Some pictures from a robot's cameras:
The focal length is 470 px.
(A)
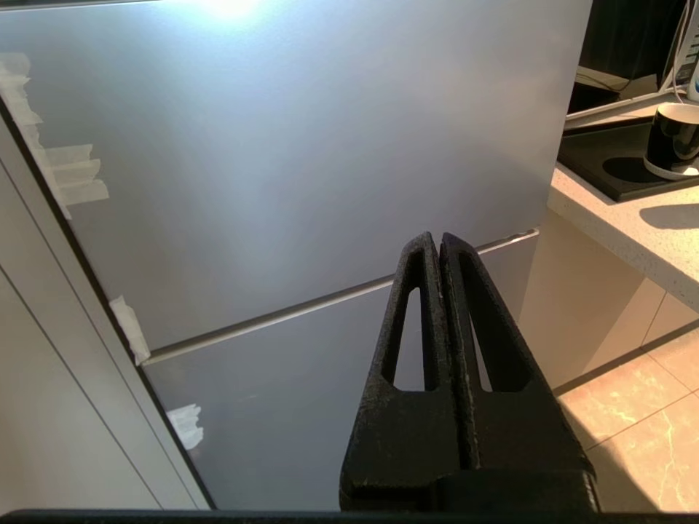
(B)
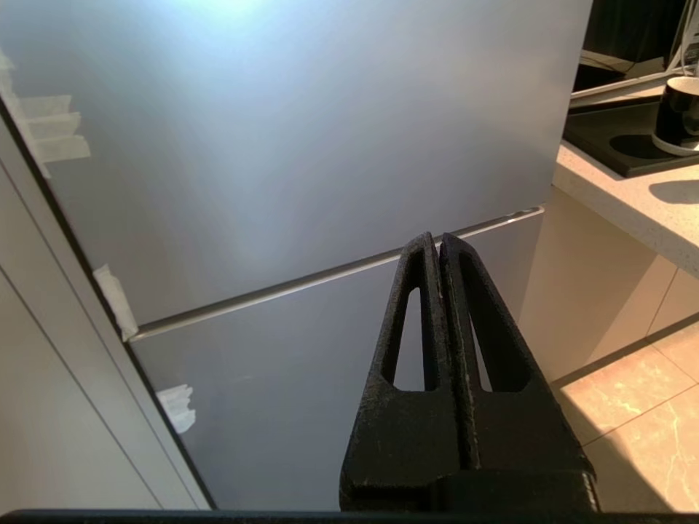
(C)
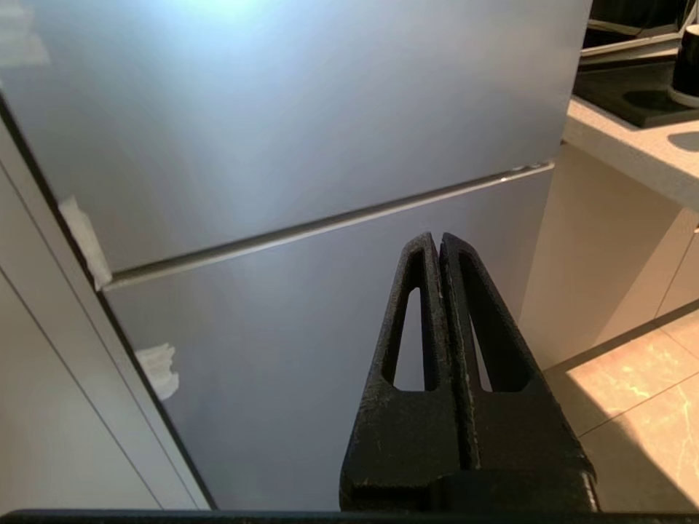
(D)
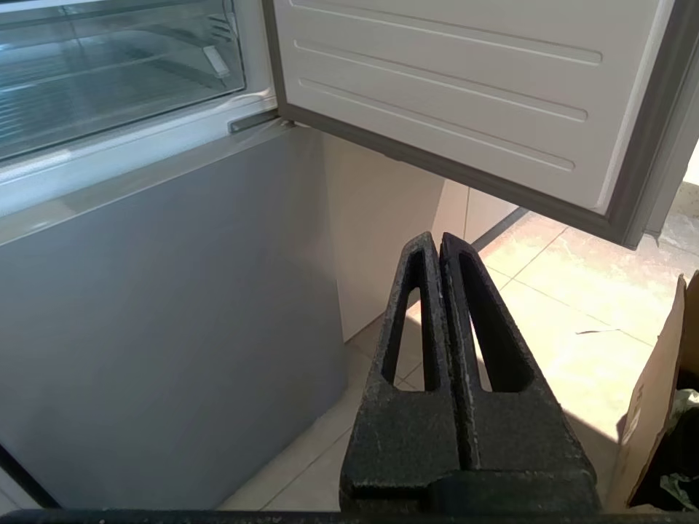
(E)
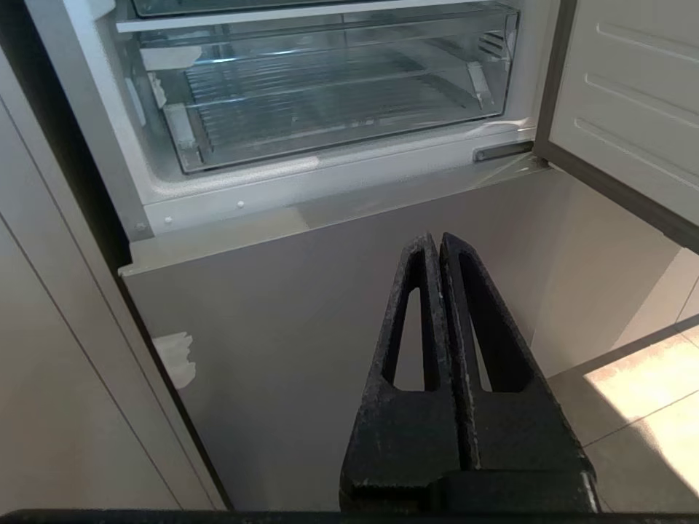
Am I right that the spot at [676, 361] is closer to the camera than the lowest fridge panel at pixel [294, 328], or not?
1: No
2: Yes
1
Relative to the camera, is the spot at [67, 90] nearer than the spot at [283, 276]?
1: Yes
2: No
1
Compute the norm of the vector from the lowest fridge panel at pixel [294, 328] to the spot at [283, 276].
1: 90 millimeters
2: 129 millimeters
1
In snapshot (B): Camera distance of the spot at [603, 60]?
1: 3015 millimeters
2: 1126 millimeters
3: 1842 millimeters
2
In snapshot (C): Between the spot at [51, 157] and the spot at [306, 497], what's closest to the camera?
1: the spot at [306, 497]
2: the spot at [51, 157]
2
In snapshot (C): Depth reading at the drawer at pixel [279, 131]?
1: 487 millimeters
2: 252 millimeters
1
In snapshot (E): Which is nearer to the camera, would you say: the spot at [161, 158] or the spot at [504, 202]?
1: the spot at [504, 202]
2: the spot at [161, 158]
2
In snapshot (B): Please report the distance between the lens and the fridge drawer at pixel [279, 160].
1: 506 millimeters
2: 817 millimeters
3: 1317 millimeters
1
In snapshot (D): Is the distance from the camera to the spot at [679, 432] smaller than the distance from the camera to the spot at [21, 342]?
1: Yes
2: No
2
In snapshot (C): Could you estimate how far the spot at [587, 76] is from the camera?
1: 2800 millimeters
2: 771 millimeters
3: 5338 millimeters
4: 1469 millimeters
2
